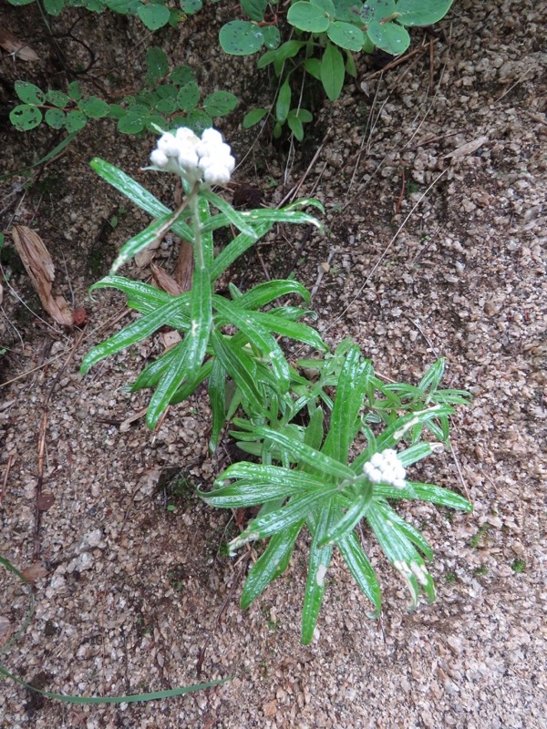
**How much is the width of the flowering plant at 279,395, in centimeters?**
14.7 cm

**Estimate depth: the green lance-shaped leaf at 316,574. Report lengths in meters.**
0.251 m

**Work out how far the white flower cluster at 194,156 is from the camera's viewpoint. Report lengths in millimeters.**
195 mm

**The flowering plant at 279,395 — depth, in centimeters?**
27.6 cm

